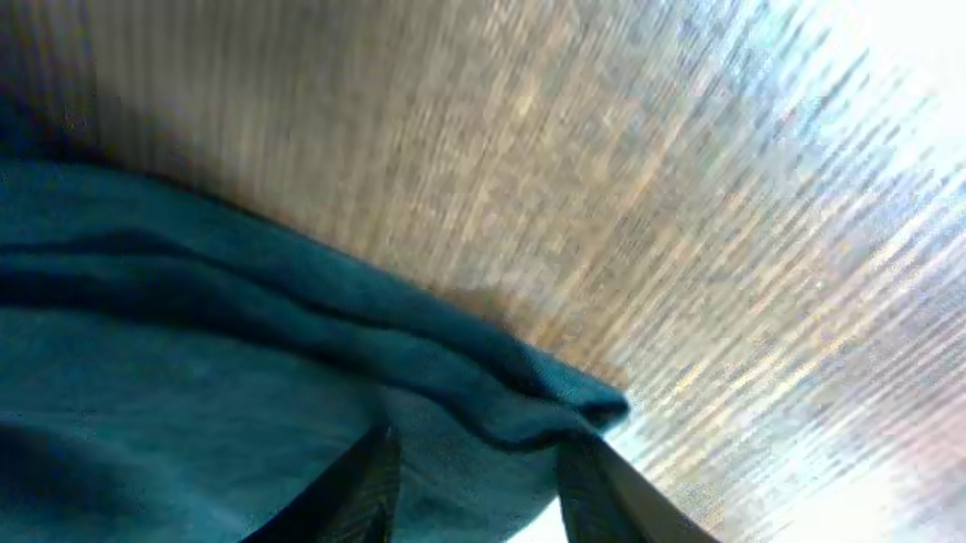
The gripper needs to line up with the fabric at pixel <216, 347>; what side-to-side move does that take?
left 4.5 centimetres
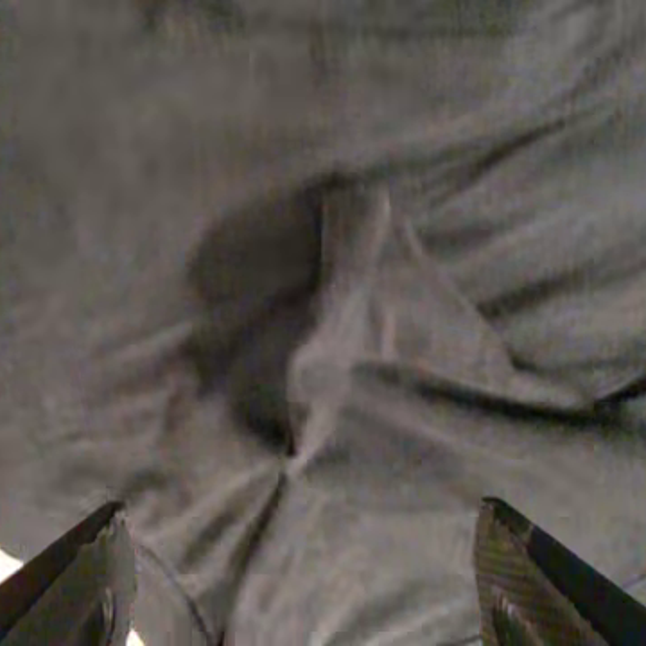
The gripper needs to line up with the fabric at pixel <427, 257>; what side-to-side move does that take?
right 3.6 centimetres
